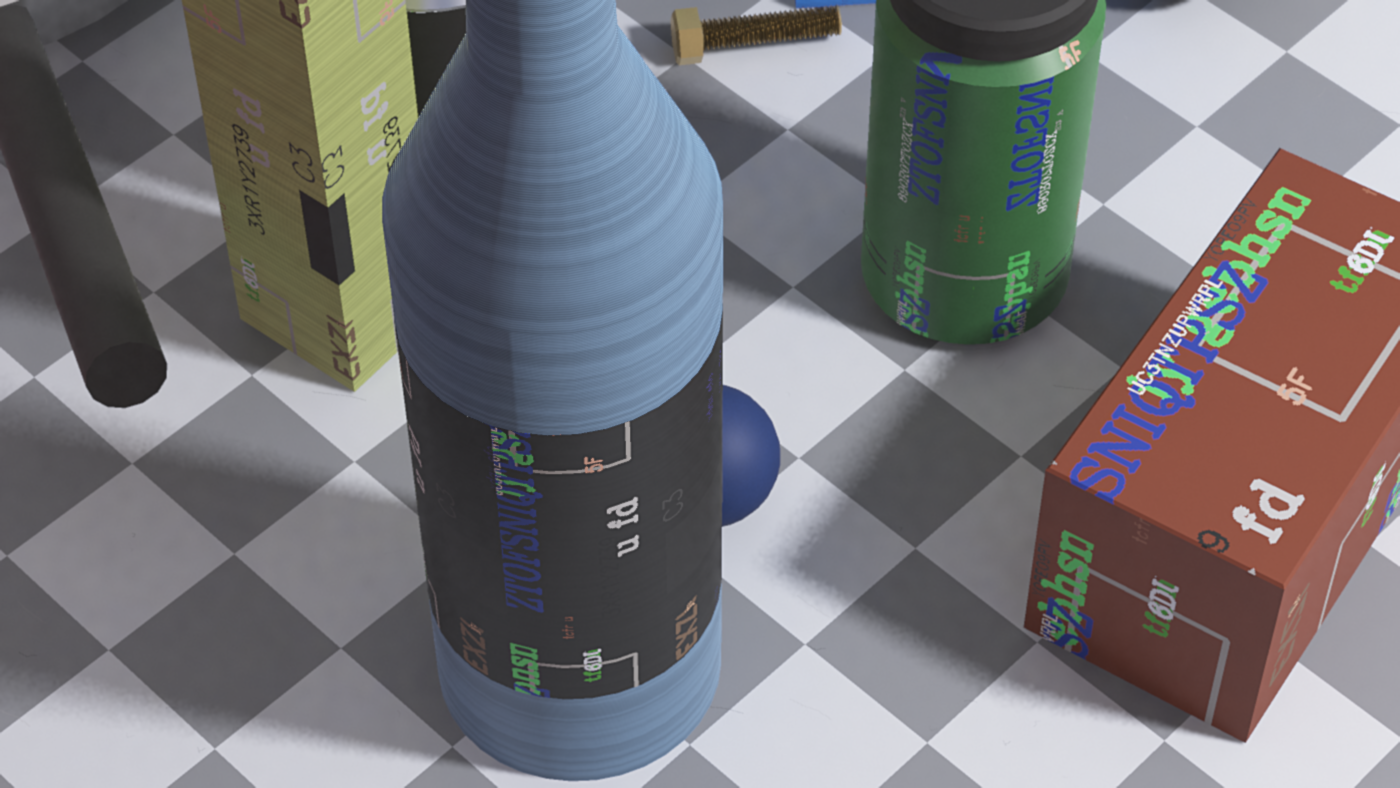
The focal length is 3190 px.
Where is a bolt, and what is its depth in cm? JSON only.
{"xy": [747, 29], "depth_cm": 98.5}
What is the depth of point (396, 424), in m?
0.904
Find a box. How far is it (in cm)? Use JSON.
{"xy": [1234, 456], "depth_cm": 80.5}
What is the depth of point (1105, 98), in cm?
98.1
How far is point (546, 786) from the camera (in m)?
0.831
